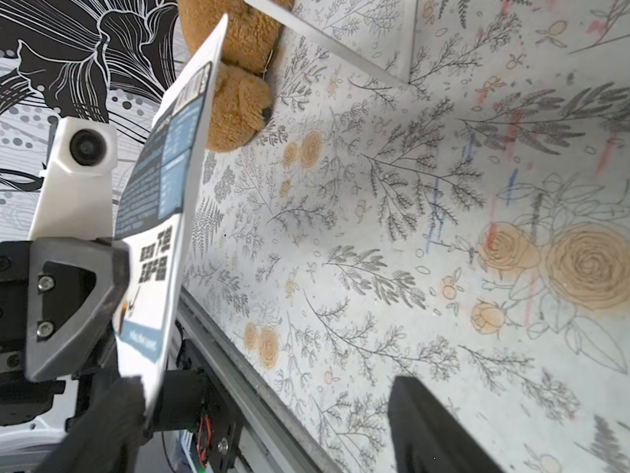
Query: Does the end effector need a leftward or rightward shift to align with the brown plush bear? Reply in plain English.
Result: Relative to the end effector, the brown plush bear falls on the left.
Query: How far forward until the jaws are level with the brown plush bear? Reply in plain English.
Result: Along the gripper's pointing direction, the brown plush bear lies ahead of the fingertips by 420 mm.
